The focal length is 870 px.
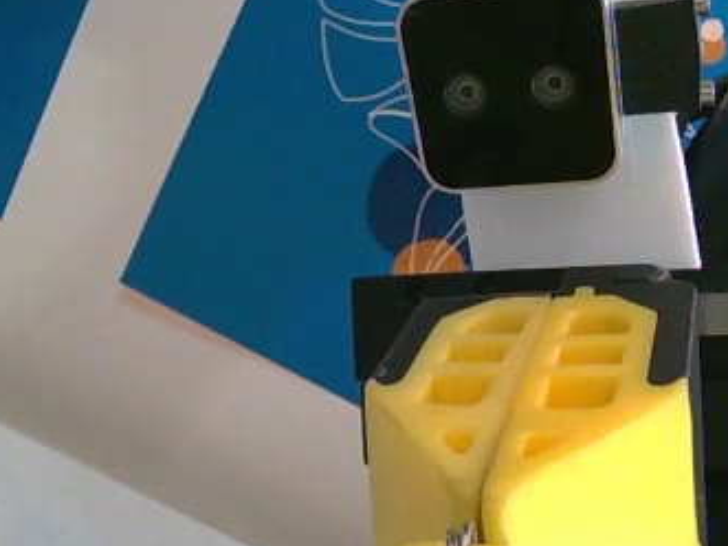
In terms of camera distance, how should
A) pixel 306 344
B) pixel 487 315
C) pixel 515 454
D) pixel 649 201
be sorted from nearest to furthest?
pixel 515 454, pixel 487 315, pixel 649 201, pixel 306 344

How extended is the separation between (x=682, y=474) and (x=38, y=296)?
72.6 centimetres

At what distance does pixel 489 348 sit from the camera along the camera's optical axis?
0.147 metres

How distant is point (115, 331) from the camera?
2.511 ft

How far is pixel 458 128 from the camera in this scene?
18.2 cm

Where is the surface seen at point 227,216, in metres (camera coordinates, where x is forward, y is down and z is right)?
(0.725, -0.046, -0.110)

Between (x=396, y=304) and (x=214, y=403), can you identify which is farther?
(x=214, y=403)

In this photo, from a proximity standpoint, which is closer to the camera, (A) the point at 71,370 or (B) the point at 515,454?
(B) the point at 515,454

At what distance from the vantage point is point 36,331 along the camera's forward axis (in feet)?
2.546

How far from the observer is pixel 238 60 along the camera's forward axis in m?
0.691

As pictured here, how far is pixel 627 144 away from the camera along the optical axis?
0.174 meters

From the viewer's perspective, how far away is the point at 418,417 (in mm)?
126

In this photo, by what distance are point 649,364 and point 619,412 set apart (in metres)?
0.016

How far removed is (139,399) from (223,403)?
0.075 metres

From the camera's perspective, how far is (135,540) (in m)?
0.672

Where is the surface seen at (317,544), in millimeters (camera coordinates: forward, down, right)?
(789, 245, -40)

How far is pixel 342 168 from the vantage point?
27.59 inches

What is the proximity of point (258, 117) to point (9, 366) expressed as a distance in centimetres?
31.7

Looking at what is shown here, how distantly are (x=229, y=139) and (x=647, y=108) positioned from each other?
56.8cm

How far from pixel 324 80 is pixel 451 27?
52.5cm

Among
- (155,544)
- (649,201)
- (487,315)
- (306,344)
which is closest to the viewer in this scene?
(487,315)

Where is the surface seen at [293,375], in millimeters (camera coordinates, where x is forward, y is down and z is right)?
(751, 87, -59)

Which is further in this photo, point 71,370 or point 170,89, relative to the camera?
point 71,370
